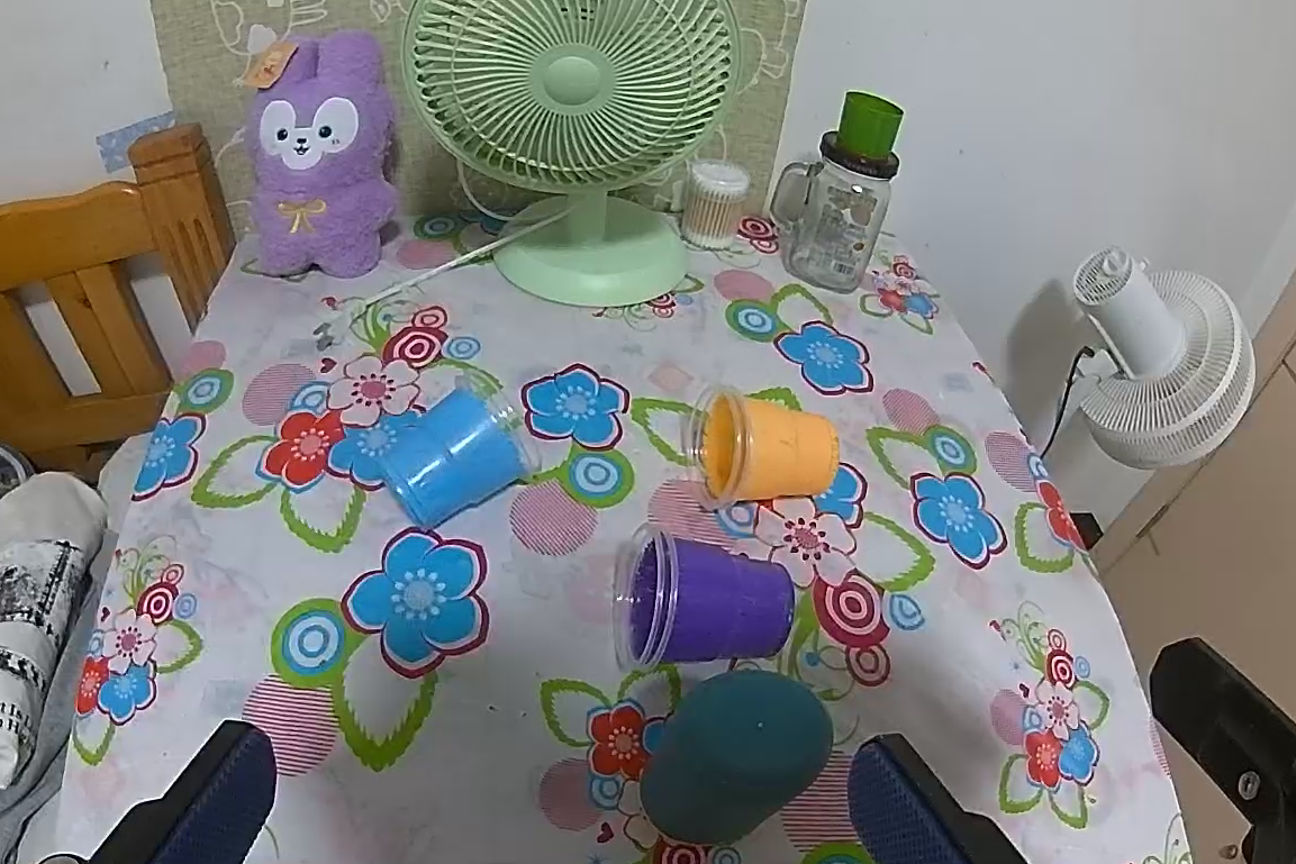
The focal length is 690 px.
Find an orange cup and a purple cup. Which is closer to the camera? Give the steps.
Orange cup: at (763, 444), depth ≈ 39.0 cm
Purple cup: at (708, 596), depth ≈ 32.6 cm
Compare the depths: 32.6 < 39.0
Answer: purple cup
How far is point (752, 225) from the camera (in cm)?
65.8
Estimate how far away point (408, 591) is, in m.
0.397
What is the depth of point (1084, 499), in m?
1.221
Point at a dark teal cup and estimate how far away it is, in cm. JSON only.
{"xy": [733, 754], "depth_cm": 23.7}
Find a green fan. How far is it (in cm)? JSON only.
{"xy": [571, 82], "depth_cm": 35.8}
